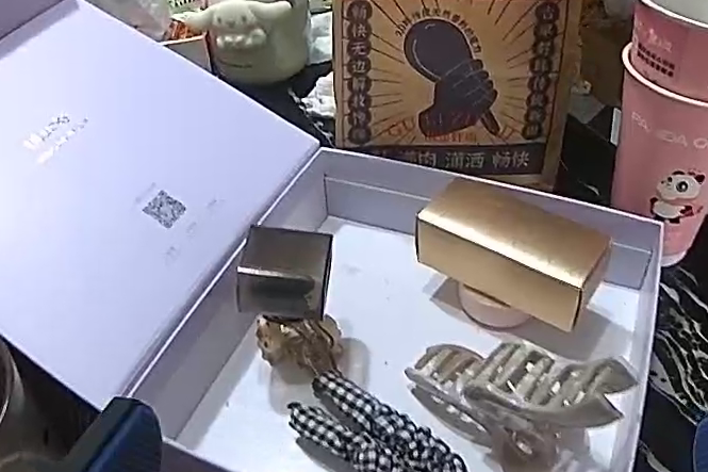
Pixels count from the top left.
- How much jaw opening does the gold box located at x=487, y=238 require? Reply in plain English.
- The span of the gold box located at x=487, y=238 from edge to edge is 5.8 cm.
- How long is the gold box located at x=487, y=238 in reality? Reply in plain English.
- The real-world length of the gold box located at x=487, y=238 comes to approximately 10.2 cm.
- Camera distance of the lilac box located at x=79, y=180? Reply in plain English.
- Relative to the camera, the lilac box located at x=79, y=180 sits at a depth of 32.3 cm.
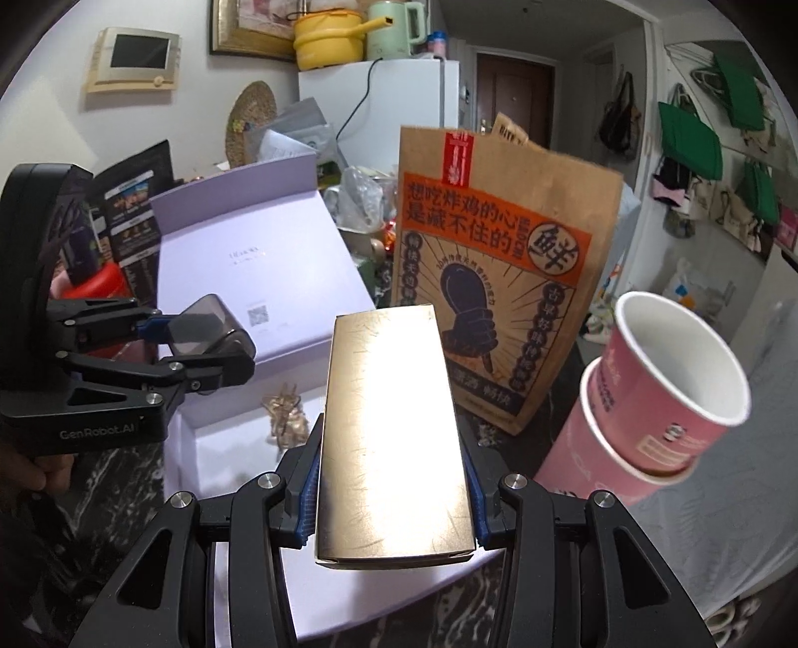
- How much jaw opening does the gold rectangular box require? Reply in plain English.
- The span of the gold rectangular box from edge to edge is 4.4 cm.
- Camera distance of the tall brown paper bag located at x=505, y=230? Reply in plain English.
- Relative to the camera, the tall brown paper bag located at x=505, y=230 sits at a depth of 17.8 cm.
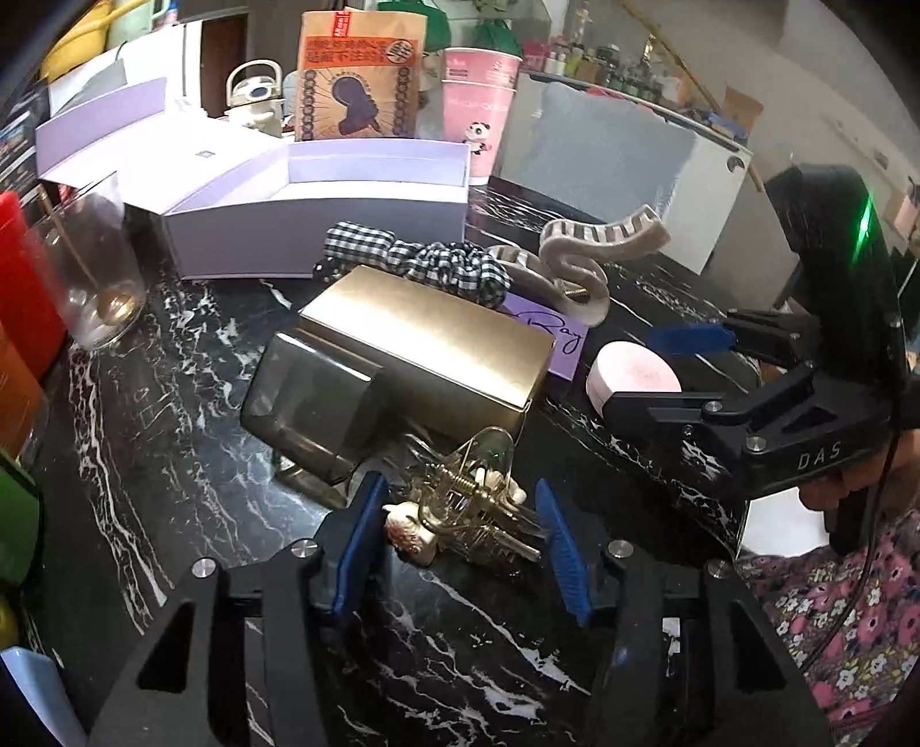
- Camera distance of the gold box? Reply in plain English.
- Relative to the camera, the gold box sits at a depth of 12.4 cm.
